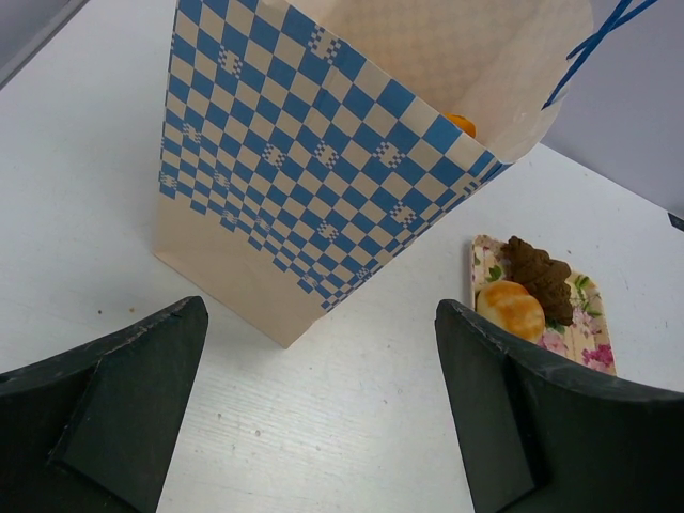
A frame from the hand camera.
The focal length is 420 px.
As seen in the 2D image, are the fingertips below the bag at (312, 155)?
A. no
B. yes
B
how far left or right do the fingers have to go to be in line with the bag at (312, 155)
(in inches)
Left: 0.2 inches.
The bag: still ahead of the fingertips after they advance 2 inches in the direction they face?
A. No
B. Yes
B
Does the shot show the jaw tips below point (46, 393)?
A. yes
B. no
B
